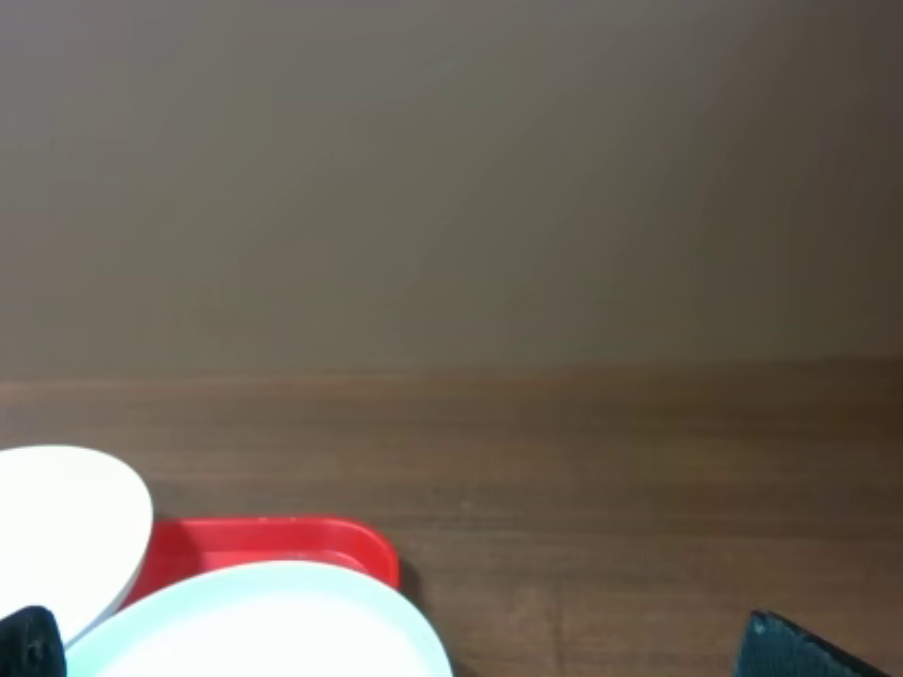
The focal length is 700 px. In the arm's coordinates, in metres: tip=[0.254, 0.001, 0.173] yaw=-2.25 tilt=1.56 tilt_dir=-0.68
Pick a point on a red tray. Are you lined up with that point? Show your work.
Red tray: pixel (197, 546)
Where the gripper would land if it went straight down: below the picture
Gap right in the picture ≈ -0.125 m
Gap up in the picture ≈ 0.252 m
Picture right, in the arm's axes = (cos(yaw), sin(yaw)) = (cos(-2.25), sin(-2.25)) = (-0.628, -0.778)
Picture up, in the arm's axes = (-sin(yaw), cos(yaw)) = (0.778, -0.628)
Move = gap right × picture right + gap up × picture up = -0.125 × (-0.628, -0.778) + 0.252 × (0.778, -0.628) = (0.275, -0.061) m
Goal = tip + move = (0.254, 0.001) + (0.275, -0.061) = (0.529, -0.060) m
Distance to move = √(0.275² + (-0.061)²) = 0.282 m
Lined up (within 0.02 m)? 0.282 ≥ 0.02, so no
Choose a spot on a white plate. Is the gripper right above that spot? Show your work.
White plate: pixel (14, 531)
Where the gripper would land if it went straight down: below the picture
Gap right in the picture ≈ -0.235 m
Gap up in the picture ≈ 0.260 m
Picture right, in the arm's axes = (cos(yaw), sin(yaw)) = (cos(-2.25), sin(-2.25)) = (-0.628, -0.778)
Picture up, in the arm's axes = (-sin(yaw), cos(yaw)) = (0.778, -0.628)
Move = gap right × picture right + gap up × picture up = -0.235 × (-0.628, -0.778) + 0.260 × (0.778, -0.628) = (0.350, 0.020) m
Goal = tip + move = (0.254, 0.001) + (0.350, 0.020) = (0.604, 0.021) m
Distance to move = √(0.350² + 0.020²) = 0.351 m
Lined up (within 0.02 m)? 0.351 ≥ 0.02, so no
